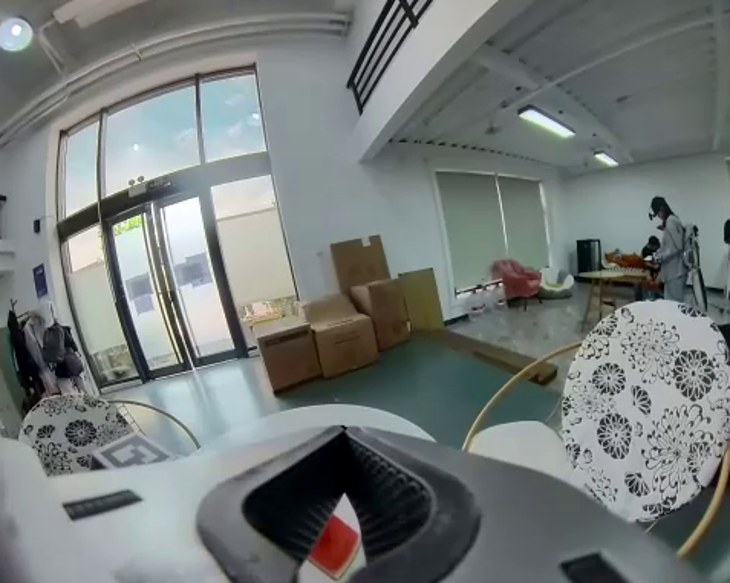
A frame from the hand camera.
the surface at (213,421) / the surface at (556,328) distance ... 389 centimetres
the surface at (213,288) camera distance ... 270 centimetres
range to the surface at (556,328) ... 255 centimetres
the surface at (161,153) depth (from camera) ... 228 centimetres
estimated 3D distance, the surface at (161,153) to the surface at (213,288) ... 208 centimetres
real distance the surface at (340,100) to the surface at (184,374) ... 438 centimetres
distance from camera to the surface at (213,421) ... 144 centimetres
